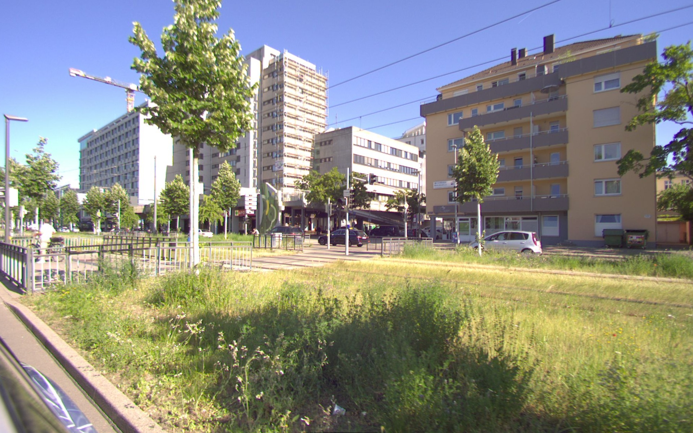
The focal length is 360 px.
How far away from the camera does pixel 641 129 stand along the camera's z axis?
2733cm

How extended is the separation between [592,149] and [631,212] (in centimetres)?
557

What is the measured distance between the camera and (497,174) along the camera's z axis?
17.9m

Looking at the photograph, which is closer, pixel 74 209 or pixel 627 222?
pixel 627 222

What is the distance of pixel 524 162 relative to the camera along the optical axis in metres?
34.0

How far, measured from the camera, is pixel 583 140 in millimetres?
29760

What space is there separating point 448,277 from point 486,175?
7.81 meters

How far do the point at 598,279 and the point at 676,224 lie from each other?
142 feet

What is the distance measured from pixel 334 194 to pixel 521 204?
80.4ft

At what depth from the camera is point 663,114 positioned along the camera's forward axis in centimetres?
2470

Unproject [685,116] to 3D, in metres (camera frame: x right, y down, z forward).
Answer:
(23.50, -6.56, 24.58)

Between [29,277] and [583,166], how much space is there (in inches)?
1377

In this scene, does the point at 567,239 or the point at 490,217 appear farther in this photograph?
the point at 490,217

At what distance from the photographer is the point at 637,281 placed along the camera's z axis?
9.42m

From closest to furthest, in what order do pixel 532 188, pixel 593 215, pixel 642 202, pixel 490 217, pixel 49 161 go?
pixel 49 161 < pixel 642 202 < pixel 593 215 < pixel 532 188 < pixel 490 217

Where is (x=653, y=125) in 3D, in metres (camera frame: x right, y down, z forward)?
(23.40, -6.55, 26.93)

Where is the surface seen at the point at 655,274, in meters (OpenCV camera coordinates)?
(9.43, 1.72, 10.81)

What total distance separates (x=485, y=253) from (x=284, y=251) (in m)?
10.6

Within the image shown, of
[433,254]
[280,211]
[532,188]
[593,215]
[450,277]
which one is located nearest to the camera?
[450,277]

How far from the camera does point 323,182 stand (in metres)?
50.1

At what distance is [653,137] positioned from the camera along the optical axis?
1058 inches

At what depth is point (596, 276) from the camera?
412 inches

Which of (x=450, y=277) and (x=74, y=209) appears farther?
(x=74, y=209)
